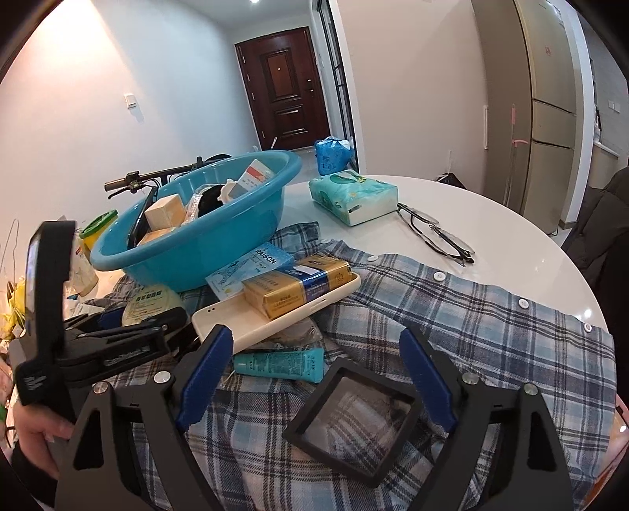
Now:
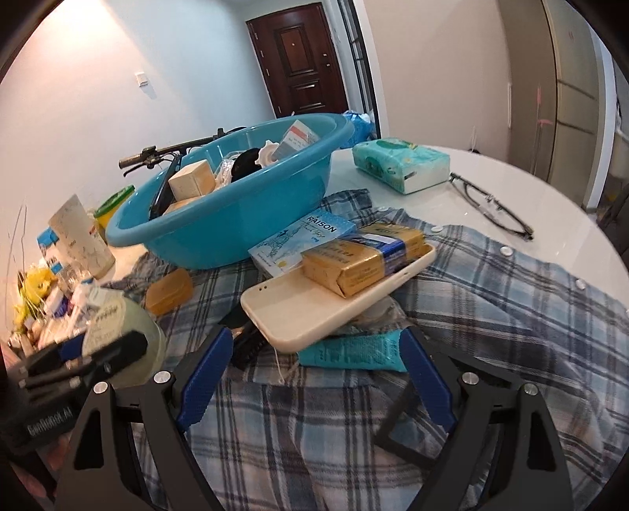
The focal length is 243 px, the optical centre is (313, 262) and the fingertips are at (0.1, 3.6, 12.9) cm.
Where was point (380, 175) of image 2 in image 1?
[331, 209]
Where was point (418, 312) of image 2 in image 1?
[337, 333]
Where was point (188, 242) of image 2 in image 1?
[158, 269]
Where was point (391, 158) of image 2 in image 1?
[338, 193]
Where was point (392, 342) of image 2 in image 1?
[309, 357]
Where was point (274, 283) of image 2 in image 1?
[220, 306]
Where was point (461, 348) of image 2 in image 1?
[374, 365]
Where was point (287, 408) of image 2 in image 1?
[224, 407]
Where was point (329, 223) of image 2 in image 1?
[271, 256]
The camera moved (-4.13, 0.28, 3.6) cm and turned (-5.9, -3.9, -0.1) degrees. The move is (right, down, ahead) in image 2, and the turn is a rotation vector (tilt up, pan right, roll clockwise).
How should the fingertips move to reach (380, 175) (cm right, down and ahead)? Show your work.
Match in image 1: (331, 209)
Lens distortion: too large to triangulate
Depth ≈ 31.1 cm
Right of the camera ≈ 9.3 cm
Down from the camera ≈ -12.0 cm
From the fingertips = (right, down, depth) - fingertips = (9.3, -12.0, 31.1) - (0.1, 3.6, 12.9) = (9.2, -15.6, 18.2) cm
Is that point where the fingertips would close? no
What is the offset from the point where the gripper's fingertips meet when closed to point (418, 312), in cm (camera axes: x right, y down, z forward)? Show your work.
Match in image 1: (337, 333)
Lens distortion: too large to triangulate
Depth ≈ 15.7 cm
Right of the camera ≈ 7.4 cm
Down from the camera ≈ 3.5 cm
From the fingertips = (right, down, depth) - fingertips = (7.4, 3.5, 15.7) - (0.1, 3.6, 12.9) = (7.3, -0.1, 2.8) cm
Is that point where the fingertips would close? no
